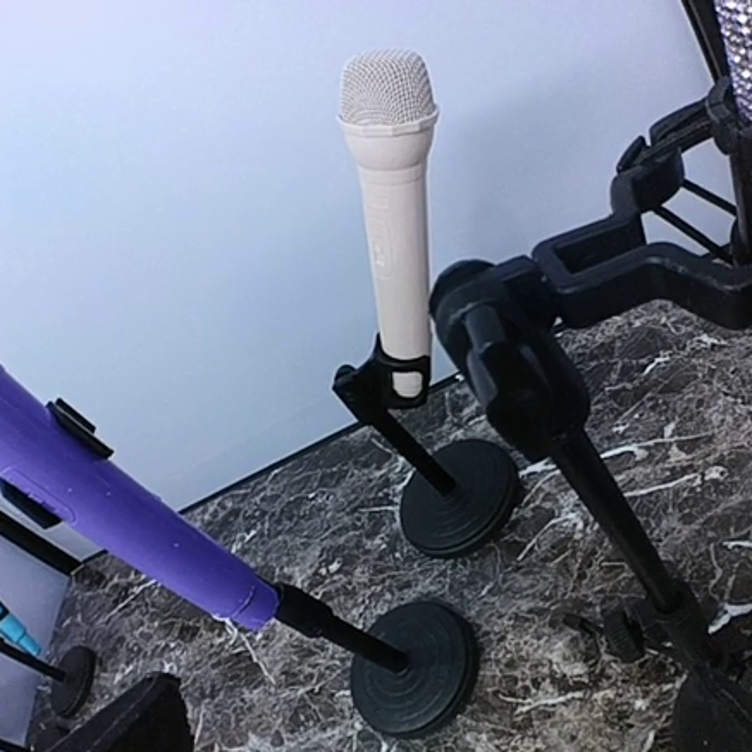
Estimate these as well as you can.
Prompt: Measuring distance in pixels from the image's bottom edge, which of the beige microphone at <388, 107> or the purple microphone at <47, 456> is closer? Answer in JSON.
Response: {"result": "the purple microphone"}

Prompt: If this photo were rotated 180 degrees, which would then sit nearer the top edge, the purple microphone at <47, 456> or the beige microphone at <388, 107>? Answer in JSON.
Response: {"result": "the purple microphone"}

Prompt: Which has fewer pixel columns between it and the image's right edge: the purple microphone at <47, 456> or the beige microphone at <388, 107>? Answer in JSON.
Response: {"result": "the beige microphone"}

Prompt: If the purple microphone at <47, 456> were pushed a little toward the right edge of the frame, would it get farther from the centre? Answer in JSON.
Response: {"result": "no"}

